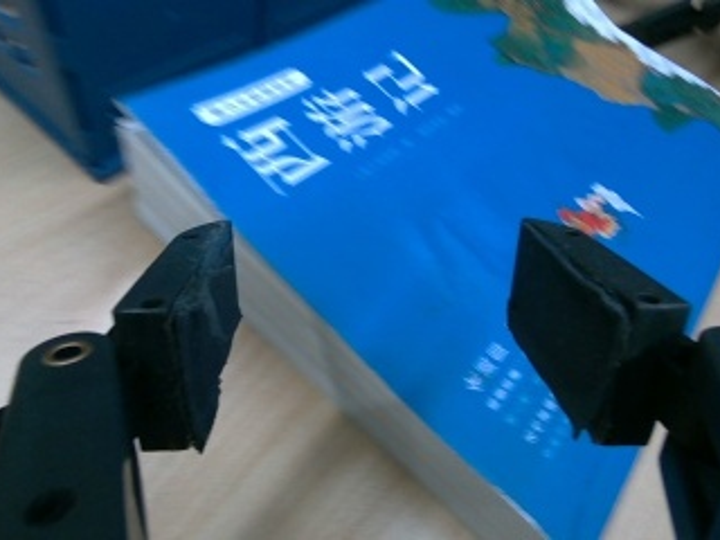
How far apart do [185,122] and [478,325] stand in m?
0.113

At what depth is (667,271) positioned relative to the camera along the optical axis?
176mm

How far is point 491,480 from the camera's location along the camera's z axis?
0.406 ft

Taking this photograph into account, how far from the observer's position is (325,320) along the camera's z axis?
13.7 centimetres

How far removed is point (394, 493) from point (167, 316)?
109 mm

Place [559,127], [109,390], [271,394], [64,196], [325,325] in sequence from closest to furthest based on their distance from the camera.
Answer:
1. [109,390]
2. [325,325]
3. [271,394]
4. [64,196]
5. [559,127]

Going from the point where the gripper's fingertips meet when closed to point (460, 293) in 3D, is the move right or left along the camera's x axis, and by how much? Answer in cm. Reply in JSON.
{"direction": "right", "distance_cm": 3.0}

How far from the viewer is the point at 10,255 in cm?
16.7

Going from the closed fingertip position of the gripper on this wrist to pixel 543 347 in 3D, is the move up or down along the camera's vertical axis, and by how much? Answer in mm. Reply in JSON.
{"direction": "down", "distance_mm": 19}

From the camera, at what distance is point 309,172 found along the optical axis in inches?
6.34

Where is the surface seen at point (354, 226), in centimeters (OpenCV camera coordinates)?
(-0.2, -1.4, 15.6)

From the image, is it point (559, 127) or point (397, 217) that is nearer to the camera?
point (397, 217)

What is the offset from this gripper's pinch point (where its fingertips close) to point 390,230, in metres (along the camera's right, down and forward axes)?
(0.009, -0.008, 0.051)

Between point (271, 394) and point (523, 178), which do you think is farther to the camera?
point (523, 178)

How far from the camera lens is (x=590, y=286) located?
79 millimetres

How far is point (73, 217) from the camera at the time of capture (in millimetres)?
180

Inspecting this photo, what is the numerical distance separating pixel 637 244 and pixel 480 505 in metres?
0.110

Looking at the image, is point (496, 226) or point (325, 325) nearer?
point (325, 325)

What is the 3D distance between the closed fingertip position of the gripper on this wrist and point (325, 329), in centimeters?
4.0

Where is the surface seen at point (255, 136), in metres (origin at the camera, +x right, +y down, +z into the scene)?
(-0.035, -0.045, 0.162)

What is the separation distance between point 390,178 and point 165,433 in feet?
0.383

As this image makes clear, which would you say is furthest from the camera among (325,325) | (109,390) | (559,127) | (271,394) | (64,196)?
(559,127)

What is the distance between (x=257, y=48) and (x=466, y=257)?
125 mm

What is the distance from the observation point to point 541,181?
0.610 feet

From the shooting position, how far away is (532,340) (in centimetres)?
9.7

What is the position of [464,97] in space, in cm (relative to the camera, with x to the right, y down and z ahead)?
(4.2, -7.0, 20.0)

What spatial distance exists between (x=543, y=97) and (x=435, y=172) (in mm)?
74
